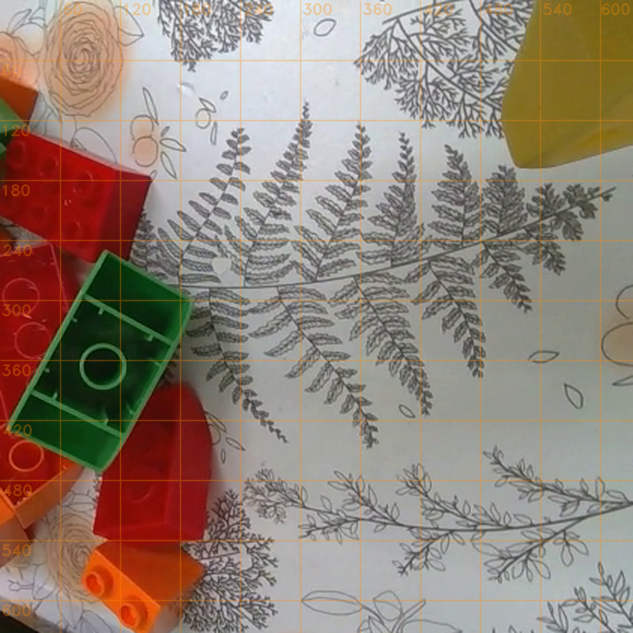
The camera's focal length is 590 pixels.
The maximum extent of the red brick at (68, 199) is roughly 5.2cm.
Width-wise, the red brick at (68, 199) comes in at 3.1cm.
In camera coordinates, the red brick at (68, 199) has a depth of 19.4cm.
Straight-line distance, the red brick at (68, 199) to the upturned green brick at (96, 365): 6.1cm.
